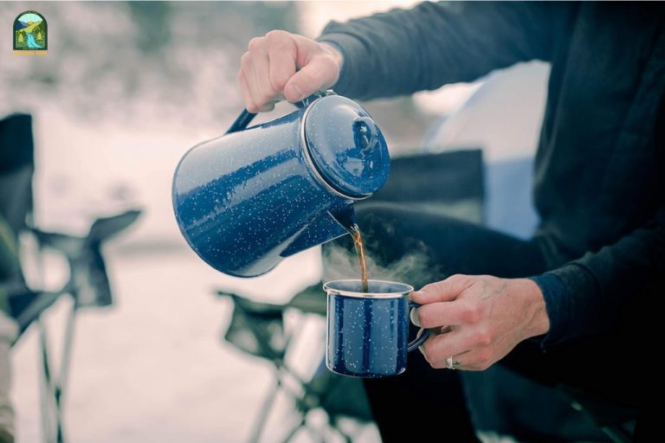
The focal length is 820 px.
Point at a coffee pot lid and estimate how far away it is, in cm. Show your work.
Position in the image: (345, 146)
Endpoints: (318, 99), (372, 193)
Size in the image = sqrt((372 - 318)^2 + (193 - 99)^2) = 108 px
Actual size ≈ 10.3 cm
Distance = focal length * actual size / size in the image = 820 * 10.3 / 108 = 78.2 cm
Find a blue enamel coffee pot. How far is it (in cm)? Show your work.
Position in the image: (278, 183)
Endpoints: (183, 234), (380, 131)
Size in the image = sqrt((380 - 183)^2 + (234 - 131)^2) = 222 px
Actual size ≈ 21.9 cm
Distance = focal length * actual size / size in the image = 820 * 21.9 / 222 = 80.9 cm
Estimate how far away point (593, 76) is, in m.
1.059
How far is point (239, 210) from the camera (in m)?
0.818
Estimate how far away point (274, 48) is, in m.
0.867
